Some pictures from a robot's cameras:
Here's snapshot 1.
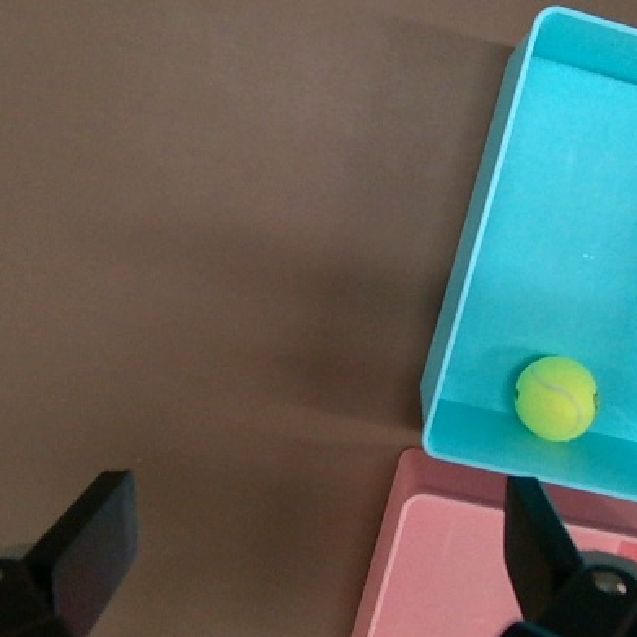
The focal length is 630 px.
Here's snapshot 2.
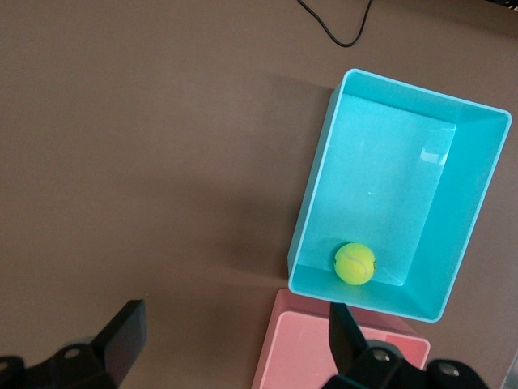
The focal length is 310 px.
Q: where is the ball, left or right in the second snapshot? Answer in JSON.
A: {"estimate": "right"}
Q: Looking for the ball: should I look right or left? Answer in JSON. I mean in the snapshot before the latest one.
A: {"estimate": "right"}
